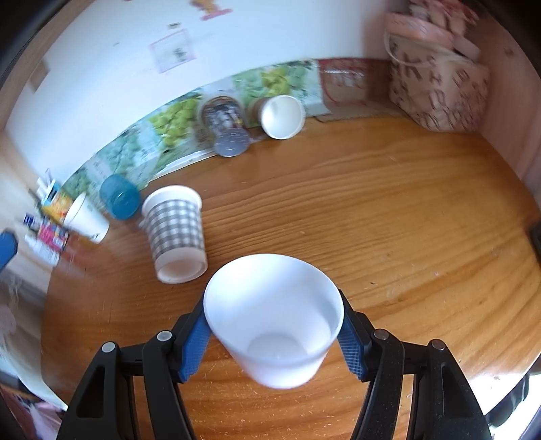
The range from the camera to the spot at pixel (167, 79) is 268 mm.
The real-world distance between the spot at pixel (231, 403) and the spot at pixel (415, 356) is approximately 162 mm.
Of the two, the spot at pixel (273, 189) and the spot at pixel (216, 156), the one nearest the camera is the spot at pixel (273, 189).
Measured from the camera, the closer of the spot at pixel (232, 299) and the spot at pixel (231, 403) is the spot at pixel (232, 299).
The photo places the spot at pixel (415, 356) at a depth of 61 mm.
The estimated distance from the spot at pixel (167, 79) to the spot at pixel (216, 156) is 197 mm.
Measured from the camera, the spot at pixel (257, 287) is 117 mm away.
